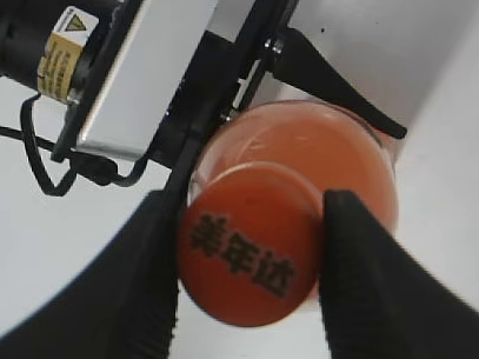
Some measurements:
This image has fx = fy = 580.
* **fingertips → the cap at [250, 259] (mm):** 12
